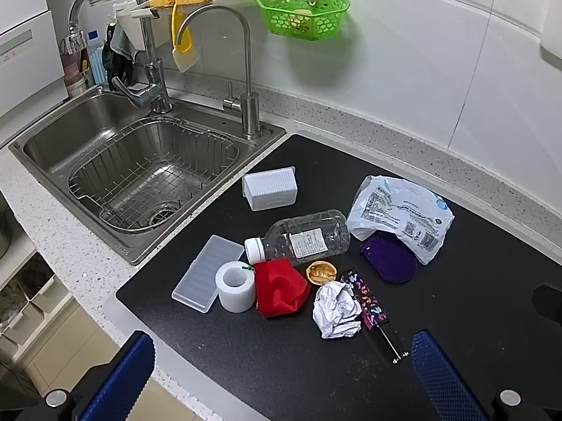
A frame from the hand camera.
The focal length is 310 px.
A gripper sweeps horizontally across the image from the left edge to the right edge. Which does it pass first, the red pouch @ (279,288) or the purple pouch @ (390,260)?
the red pouch

In the camera image, which way does the gripper travel when it goes straight from the purple pouch @ (390,260) over to the white tape roll: right or left?
left

Suppose a robot drags the steel sink @ (141,167) a little to the right. Relative to the image, is that away from the centre or toward the centre?
toward the centre

